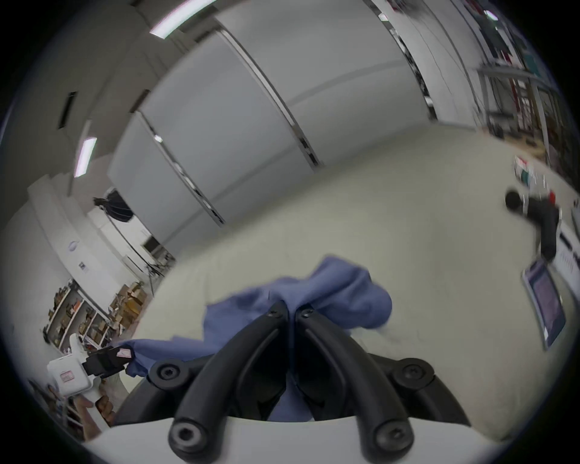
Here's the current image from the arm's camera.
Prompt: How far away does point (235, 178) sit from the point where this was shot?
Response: Looks like 136.6 cm.

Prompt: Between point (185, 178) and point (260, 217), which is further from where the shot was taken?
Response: Point (185, 178) is more distant.

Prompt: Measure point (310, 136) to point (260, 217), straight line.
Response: About 79.5 cm apart.

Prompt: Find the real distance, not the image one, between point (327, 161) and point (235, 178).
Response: About 77.3 cm apart.

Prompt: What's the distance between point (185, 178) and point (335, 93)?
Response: I'd say 145.1 cm.

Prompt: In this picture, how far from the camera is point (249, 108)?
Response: It's roughly 104.6 cm from the lens.

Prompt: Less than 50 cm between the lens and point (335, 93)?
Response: no

